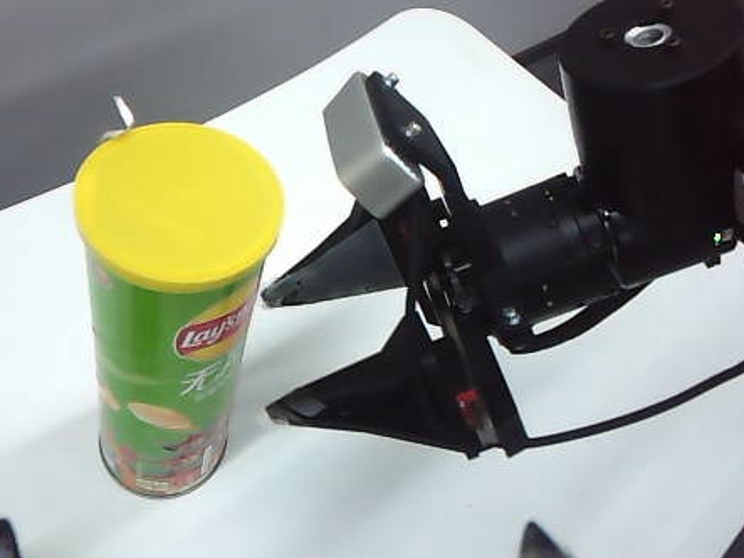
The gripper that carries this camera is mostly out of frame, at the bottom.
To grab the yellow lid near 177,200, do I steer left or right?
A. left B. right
A
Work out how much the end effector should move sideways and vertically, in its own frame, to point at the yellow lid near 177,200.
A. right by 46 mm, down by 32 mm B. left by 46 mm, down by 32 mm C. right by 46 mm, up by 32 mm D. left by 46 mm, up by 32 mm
B
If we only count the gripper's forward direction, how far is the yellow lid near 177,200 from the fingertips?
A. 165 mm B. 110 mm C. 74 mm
A
